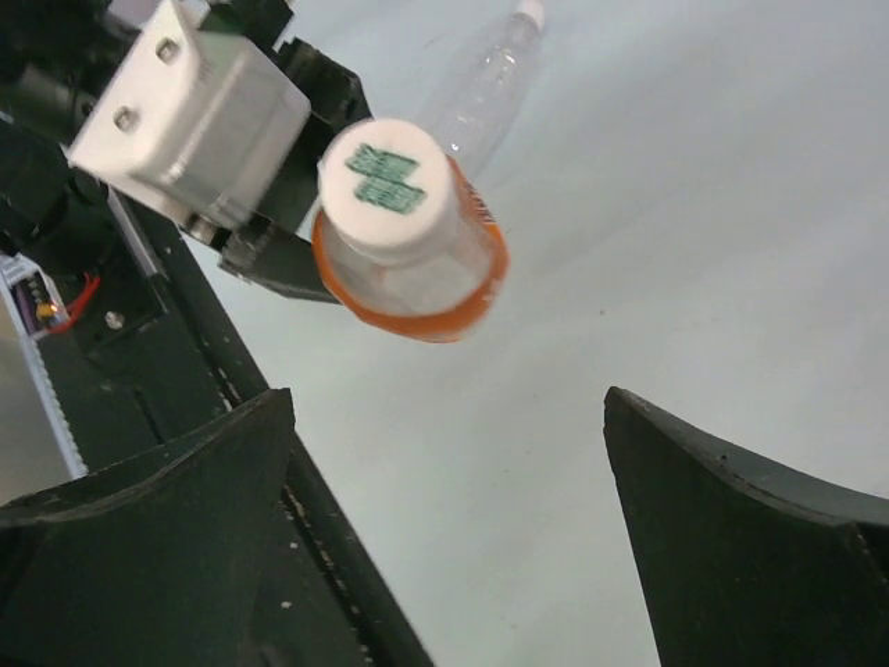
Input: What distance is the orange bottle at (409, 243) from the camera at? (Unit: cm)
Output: about 11.9 centimetres
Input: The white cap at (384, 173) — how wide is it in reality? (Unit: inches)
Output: about 1.1 inches
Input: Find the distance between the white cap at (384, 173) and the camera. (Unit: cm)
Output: about 11.9 centimetres
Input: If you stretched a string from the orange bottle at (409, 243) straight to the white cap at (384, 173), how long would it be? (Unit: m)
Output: about 0.017 metres
